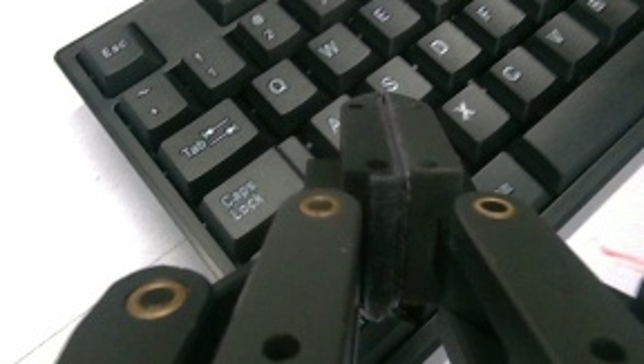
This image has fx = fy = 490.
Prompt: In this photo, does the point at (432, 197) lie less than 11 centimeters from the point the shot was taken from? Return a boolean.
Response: True

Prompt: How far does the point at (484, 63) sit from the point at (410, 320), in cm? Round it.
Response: 7

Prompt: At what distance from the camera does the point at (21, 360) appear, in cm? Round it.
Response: 12

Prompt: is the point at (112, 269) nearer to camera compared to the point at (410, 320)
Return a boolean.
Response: False

